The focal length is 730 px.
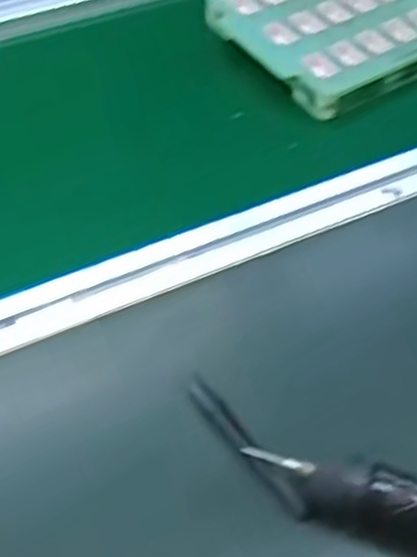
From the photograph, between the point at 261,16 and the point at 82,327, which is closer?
the point at 82,327

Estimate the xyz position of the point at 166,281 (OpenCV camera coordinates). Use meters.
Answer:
(-0.029, 0.002, 0.515)

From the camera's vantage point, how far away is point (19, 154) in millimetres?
643

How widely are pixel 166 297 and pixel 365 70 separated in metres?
0.28

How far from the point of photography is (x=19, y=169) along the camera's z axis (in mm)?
643

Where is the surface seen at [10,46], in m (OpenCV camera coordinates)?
(-0.170, -0.198, 0.632)

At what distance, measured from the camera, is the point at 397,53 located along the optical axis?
64.7 centimetres

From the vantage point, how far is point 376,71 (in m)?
0.64

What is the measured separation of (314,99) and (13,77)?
259mm

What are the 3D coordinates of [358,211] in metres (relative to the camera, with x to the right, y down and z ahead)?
(0.112, -0.050, 0.553)

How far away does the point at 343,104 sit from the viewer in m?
0.65

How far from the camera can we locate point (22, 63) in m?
0.64

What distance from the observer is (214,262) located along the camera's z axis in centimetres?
52.9

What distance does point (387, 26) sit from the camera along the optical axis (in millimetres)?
671

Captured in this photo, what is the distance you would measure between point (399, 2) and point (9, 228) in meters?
0.41

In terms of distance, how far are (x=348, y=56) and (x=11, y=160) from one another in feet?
1.02

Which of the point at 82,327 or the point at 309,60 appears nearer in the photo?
the point at 82,327

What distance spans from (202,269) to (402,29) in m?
0.32

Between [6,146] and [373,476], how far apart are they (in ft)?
1.39

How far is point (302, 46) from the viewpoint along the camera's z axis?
2.139 ft
